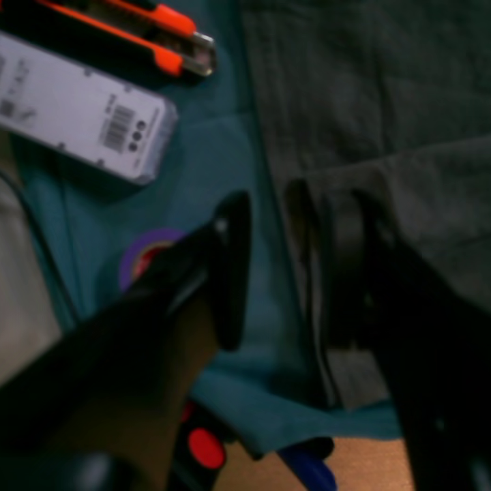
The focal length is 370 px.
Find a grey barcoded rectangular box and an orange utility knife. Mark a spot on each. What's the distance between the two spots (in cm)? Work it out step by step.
Grey barcoded rectangular box: pixel (60, 103), depth ≈ 19.7 cm
Orange utility knife: pixel (127, 31), depth ≈ 19.9 cm
Gap in the image plane ≈ 5.3 cm
Depth gap = 19.9 − 19.7 = 0.2 cm
Straight-line distance = √(gap in the image plane² + depth gap²) = √(5.3² + 0.2²) = 5.3 cm
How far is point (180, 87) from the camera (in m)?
0.209
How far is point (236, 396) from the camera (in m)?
0.205
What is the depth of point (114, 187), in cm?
21.8
